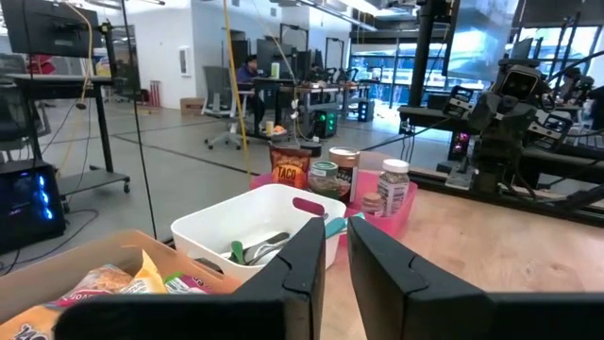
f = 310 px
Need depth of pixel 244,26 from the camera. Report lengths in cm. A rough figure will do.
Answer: 551 cm
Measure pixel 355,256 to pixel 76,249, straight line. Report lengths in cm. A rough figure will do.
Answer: 33 cm
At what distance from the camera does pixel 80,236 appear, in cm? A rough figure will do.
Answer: 198 cm
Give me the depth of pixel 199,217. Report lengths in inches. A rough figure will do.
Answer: 15 in
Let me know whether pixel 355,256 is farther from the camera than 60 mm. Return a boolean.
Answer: true
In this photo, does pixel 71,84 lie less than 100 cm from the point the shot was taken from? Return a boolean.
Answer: false
